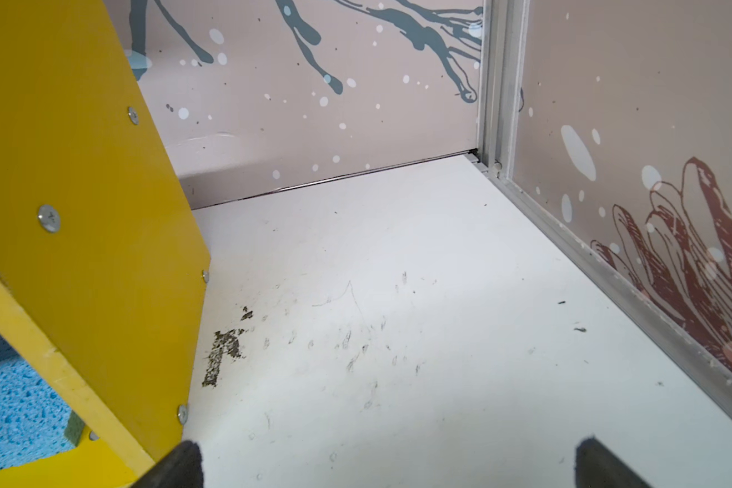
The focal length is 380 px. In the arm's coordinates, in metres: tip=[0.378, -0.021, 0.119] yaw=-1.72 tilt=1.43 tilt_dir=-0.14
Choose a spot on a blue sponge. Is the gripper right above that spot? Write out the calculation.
Blue sponge: at (8, 423)
Where the gripper would land: below the picture
Gap right in the picture ≈ -0.216 m
Gap up in the picture ≈ 0.072 m
Picture right, in the arm's axes = (cos(yaw), sin(yaw)) = (cos(-1.72), sin(-1.72)) = (-0.149, -0.989)
Picture up, in the arm's axes = (-sin(yaw), cos(yaw)) = (0.989, -0.149)
Move = gap right × picture right + gap up × picture up = -0.216 × (-0.149, -0.989) + 0.072 × (0.989, -0.149) = (0.103, 0.203) m
Goal = tip + move = (0.378, -0.021) + (0.103, 0.203) = (0.481, 0.182) m
Distance to move = √(0.103² + 0.203²) = 0.228 m
Lined up (within 0.02 m)? 0.228 ≥ 0.02, so no
